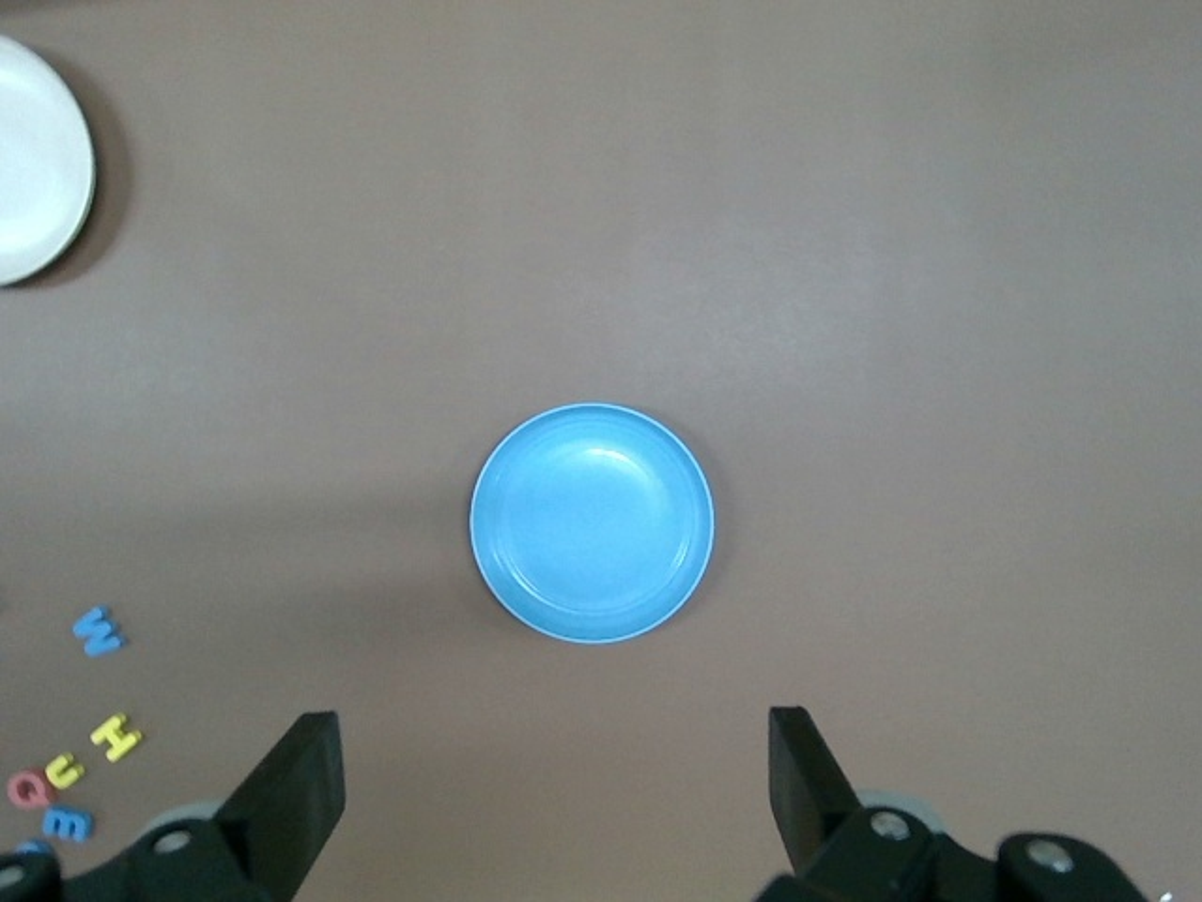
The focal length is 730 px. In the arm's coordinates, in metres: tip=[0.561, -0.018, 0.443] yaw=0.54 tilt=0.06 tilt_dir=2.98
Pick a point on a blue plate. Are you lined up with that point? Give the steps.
Blue plate: at (590, 502)
Where the gripper would land: (612, 485)
Error right in the picture ≈ -0.018 m
Error up in the picture ≈ -0.015 m
Picture right, in the arm's axes = (cos(yaw), sin(yaw)) = (cos(0.54), sin(0.54)) = (0.858, 0.514)
Picture up, in the arm's axes = (-sin(yaw), cos(yaw)) = (-0.514, 0.858)
Move = error right × picture right + error up × picture up = -0.018 × (0.858, 0.514) + (-0.015) × (-0.514, 0.858) = (-0.008, -0.022) m
New position = tip + move = (0.561, -0.018) + (-0.008, -0.022) = (0.553, -0.040) m
Distance to move = √((-0.008)² + (-0.022)²) = 0.023 m
Lined up (within 0.02 m)? 0.023 ≥ 0.02, so no
